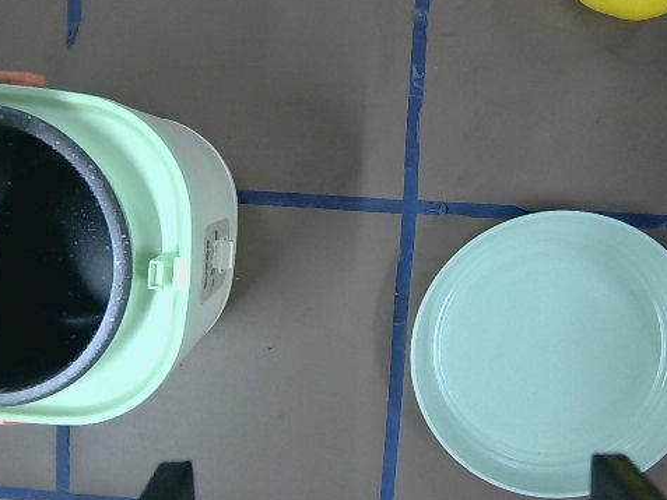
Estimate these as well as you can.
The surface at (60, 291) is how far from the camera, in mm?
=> 423 mm
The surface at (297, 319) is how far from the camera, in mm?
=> 478 mm
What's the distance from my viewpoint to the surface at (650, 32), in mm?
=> 438 mm
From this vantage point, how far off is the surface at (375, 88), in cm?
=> 45 cm
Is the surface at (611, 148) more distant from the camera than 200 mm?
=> yep
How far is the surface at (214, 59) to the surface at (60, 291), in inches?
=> 7 in
